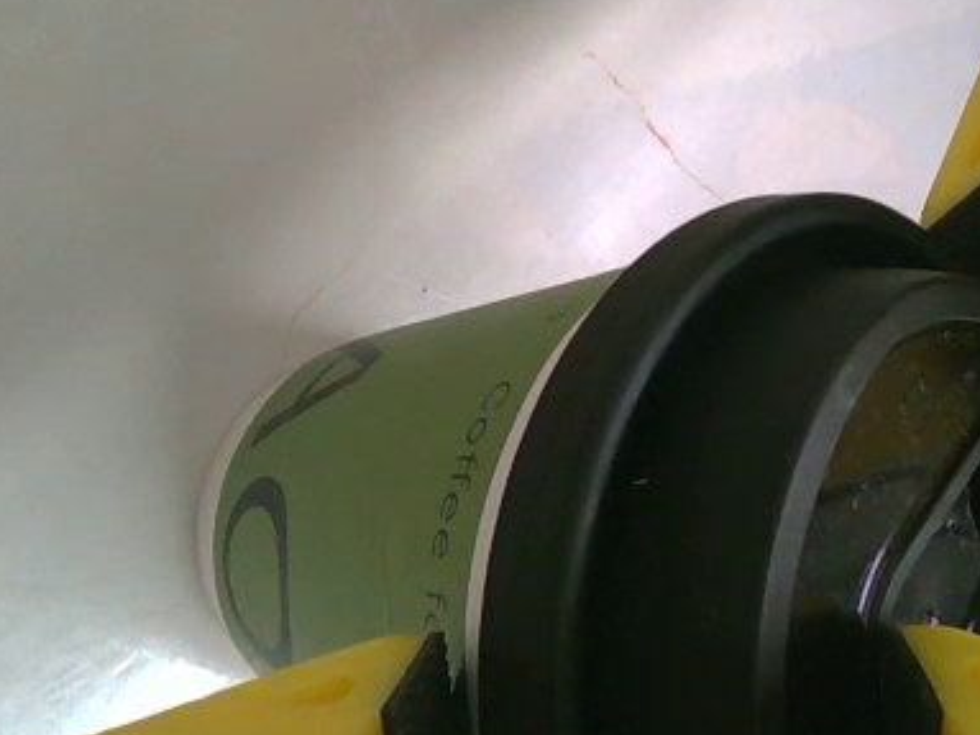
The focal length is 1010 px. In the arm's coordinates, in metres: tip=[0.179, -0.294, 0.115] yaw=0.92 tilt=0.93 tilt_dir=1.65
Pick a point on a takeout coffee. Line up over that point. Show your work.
Takeout coffee: at (413, 490)
Spot straight below the gripper: (657, 683)
Error right in the image ≈ -0.008 m
Error up in the image ≈ 0.017 m
Image right, in the arm's axes = (cos(yaw), sin(yaw)) = (cos(0.92), sin(0.92)) = (0.606, 0.796)
Image up, in the arm's axes = (-sin(yaw), cos(yaw)) = (-0.796, 0.606)
Move = error right × image right + error up × image up = -0.008 × (0.606, 0.796) + 0.017 × (-0.796, 0.606) = (-0.018, 0.004) m
Target = tip + move = (0.179, -0.294) + (-0.018, 0.004) = (0.161, -0.290) m
Distance to move = √((-0.018)² + 0.004²) = 0.018 m
Lined up to begin with (within 0.02 m)? 0.018 < 0.02, so yes
